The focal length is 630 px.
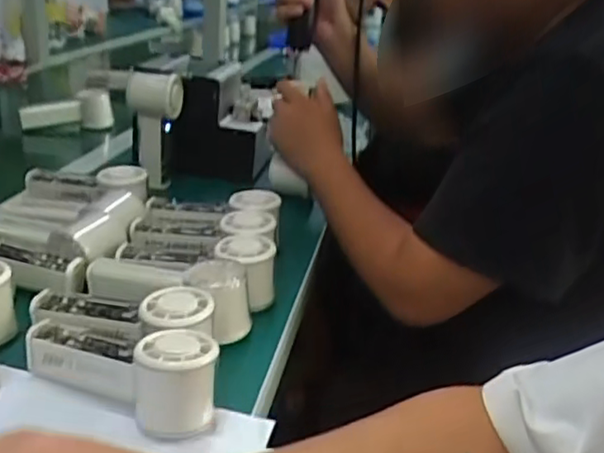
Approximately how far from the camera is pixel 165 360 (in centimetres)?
41.9

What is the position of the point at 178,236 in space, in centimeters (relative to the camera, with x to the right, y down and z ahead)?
(-12.9, 1.0, 65.9)

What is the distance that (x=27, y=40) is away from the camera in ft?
5.122

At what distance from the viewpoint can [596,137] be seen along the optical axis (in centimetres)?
54.2

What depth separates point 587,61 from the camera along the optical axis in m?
0.512

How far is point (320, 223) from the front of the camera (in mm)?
829

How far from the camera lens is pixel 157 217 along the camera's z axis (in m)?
0.711

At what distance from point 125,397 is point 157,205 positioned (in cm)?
31.0

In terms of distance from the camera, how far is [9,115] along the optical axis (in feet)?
4.718

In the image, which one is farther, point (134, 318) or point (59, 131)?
point (59, 131)

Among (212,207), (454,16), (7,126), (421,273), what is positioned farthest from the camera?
(7,126)

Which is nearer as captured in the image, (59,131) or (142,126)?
(142,126)

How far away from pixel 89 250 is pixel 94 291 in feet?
0.187

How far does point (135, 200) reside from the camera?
0.697 m

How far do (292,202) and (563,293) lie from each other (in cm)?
35.9

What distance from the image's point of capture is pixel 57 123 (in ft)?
3.491

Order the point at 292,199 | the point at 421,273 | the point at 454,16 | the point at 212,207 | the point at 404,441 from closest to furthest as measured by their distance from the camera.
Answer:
the point at 404,441, the point at 421,273, the point at 212,207, the point at 292,199, the point at 454,16

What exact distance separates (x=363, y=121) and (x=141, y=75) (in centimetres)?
53.4

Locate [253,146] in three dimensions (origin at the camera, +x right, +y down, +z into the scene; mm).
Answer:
(-78, -127, 1004)

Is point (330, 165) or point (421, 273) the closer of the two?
point (421, 273)

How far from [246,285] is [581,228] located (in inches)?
12.15

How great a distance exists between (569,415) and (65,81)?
78.37 inches

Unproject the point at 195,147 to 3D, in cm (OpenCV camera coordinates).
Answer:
(-16.2, -12.0, 96.1)
